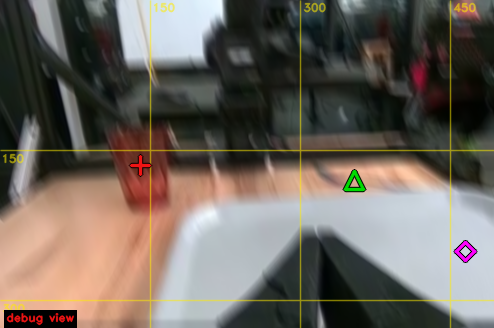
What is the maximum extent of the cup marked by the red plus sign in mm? 125
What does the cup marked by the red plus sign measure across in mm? 73
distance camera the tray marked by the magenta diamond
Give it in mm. 448
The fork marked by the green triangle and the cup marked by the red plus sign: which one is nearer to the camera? cup
